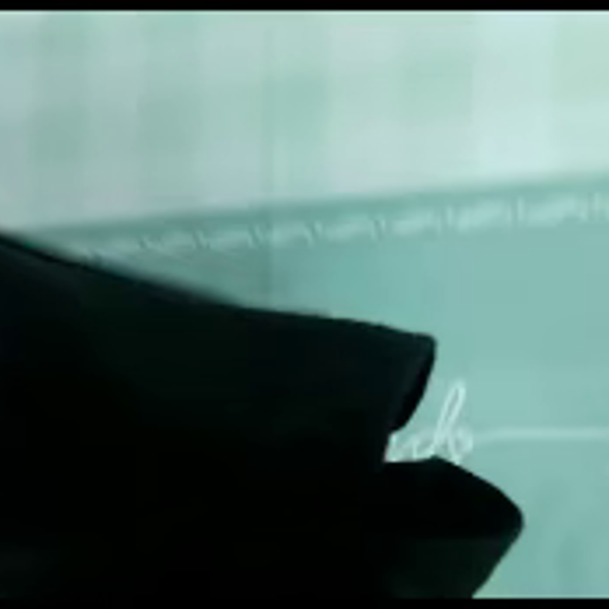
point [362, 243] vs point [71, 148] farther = point [71, 148]
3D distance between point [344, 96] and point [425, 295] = 0.126 meters
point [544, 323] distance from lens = 0.402 meters
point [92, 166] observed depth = 0.501 meters
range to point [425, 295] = 0.424 meters
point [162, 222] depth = 0.480 meters
